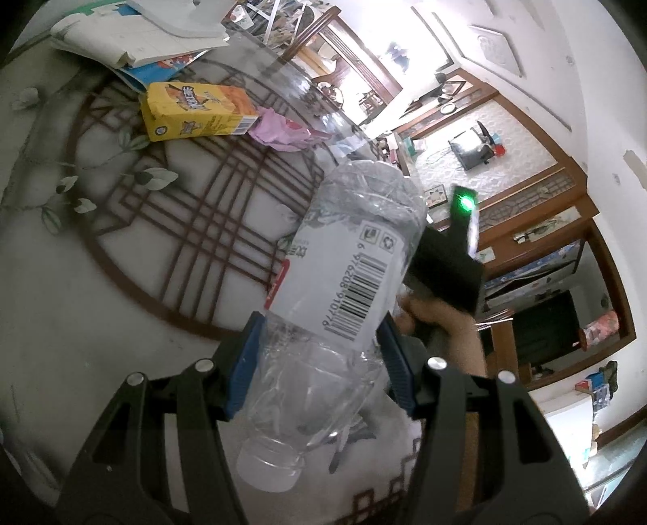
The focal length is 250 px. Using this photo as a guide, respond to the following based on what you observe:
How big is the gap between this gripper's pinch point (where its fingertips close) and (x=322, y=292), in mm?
40

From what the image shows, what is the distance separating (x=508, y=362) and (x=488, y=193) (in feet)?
8.18

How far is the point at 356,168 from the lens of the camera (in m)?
0.12

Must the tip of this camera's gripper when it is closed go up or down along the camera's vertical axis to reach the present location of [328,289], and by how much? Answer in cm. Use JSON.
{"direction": "up", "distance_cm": 2.1}

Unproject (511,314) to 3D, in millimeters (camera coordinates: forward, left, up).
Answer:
(682, -679, -216)

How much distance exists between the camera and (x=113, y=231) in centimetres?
13.8

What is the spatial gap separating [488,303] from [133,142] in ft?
11.60

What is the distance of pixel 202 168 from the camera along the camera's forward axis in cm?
22.4

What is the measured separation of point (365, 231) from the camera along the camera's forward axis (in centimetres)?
10.0

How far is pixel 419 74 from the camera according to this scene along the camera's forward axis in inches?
149.30

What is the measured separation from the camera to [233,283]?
0.21 metres

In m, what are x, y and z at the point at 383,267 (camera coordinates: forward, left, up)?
(0.098, -0.025, -0.005)

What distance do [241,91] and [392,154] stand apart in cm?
362.4

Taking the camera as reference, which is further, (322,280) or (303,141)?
(303,141)

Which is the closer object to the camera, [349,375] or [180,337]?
[349,375]

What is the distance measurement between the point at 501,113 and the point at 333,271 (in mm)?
4308

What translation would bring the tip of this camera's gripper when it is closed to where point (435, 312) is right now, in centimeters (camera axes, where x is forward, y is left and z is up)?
(5.8, -9.5, -1.4)

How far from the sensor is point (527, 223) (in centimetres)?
187.5

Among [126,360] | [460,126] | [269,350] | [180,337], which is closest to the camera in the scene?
[269,350]

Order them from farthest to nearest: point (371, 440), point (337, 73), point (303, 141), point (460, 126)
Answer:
point (460, 126) > point (337, 73) > point (303, 141) > point (371, 440)

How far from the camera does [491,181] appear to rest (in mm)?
2456

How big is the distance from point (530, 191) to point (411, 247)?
296.0 cm

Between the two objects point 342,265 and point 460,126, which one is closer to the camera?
point 342,265

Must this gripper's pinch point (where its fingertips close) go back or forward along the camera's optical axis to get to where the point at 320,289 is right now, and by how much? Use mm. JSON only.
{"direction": "back", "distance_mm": 34}

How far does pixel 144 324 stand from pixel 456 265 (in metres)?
0.24

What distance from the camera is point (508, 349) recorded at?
25.45 inches

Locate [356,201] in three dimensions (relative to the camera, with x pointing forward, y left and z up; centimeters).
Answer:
(10.6, -1.5, 2.3)
